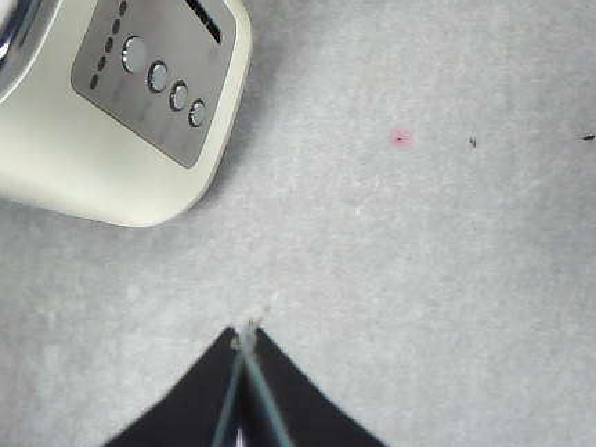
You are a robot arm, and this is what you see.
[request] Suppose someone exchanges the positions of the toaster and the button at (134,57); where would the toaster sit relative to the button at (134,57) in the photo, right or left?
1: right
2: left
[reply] 1
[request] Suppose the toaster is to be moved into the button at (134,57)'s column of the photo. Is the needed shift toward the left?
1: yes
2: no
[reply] 2
